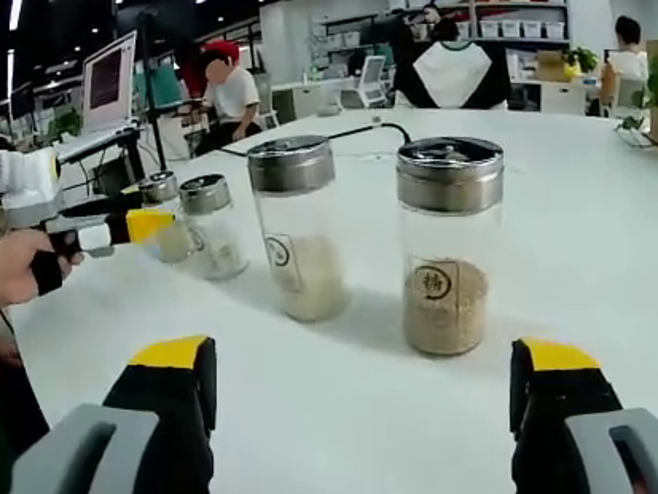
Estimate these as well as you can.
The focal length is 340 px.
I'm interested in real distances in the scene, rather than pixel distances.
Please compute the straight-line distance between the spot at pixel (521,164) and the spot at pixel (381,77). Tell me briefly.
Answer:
Best guess: 328.9 cm.
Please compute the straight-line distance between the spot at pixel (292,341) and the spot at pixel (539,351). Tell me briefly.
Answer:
Best guess: 16.4 cm.
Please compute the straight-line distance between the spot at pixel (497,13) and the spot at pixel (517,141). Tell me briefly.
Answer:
Best guess: 463.3 cm.
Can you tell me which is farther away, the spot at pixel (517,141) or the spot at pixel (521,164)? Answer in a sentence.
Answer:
It's the spot at pixel (517,141).
